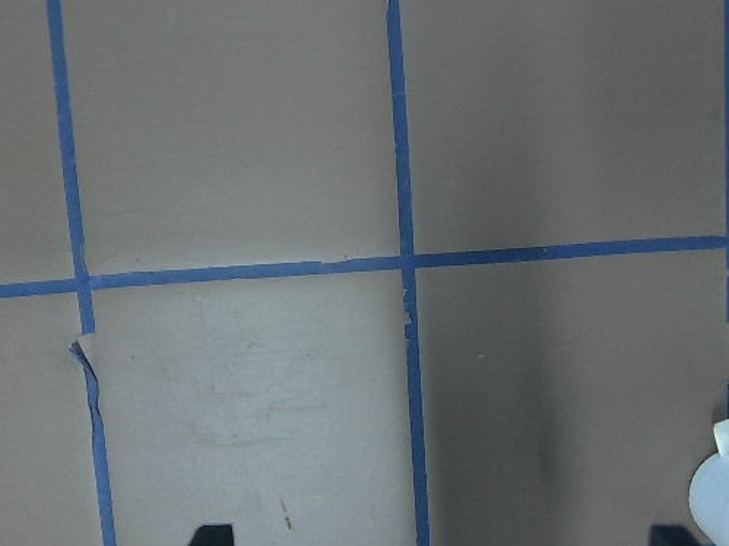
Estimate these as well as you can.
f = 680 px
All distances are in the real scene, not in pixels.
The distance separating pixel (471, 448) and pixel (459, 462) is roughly 0.014 meters.
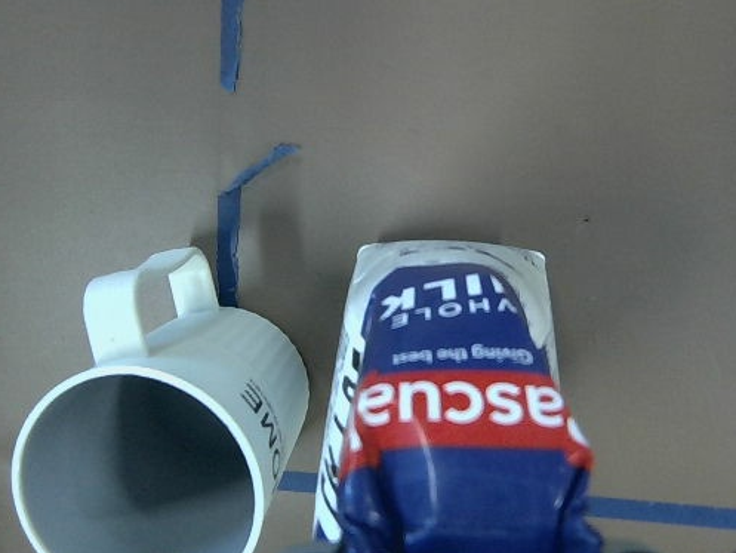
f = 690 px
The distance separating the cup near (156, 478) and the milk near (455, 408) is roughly 0.185 meters.
